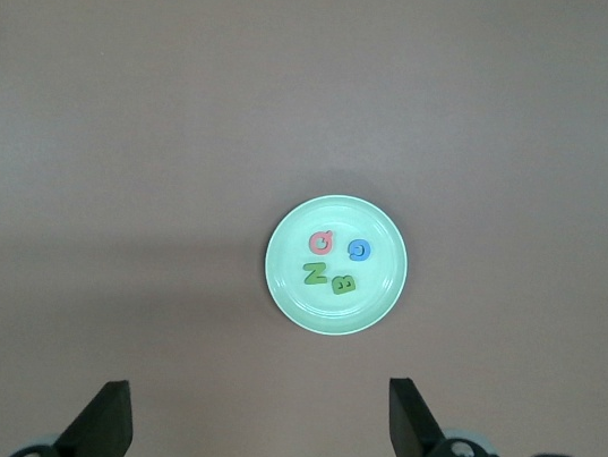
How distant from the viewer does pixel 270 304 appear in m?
0.640

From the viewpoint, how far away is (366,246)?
2.077 feet

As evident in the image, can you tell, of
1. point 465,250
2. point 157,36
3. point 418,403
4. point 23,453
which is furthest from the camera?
point 465,250

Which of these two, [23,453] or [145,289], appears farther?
[145,289]

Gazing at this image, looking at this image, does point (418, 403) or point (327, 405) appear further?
point (327, 405)

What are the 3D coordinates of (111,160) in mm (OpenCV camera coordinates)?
(-273, -96, 609)

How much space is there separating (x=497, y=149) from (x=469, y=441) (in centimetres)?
59.8

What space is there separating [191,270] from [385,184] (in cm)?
30.5

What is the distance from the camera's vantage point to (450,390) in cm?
66.4

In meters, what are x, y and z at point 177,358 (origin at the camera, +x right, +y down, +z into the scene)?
(-0.188, 0.193, 0.642)

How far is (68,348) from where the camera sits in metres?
0.633

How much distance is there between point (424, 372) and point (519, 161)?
33.7 cm

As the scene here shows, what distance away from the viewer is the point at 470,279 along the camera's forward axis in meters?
0.648

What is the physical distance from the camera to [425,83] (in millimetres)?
618

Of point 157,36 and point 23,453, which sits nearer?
point 23,453

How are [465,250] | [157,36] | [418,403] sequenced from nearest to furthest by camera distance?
[418,403] < [157,36] < [465,250]

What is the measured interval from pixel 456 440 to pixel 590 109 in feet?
2.220

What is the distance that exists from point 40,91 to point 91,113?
7.7 cm

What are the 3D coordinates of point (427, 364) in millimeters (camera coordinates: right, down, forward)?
(184, 203, 658)

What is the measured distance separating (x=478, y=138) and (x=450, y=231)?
0.451 ft

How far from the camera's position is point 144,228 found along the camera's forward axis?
0.621 metres

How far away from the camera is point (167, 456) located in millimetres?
655

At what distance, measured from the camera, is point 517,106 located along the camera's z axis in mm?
626
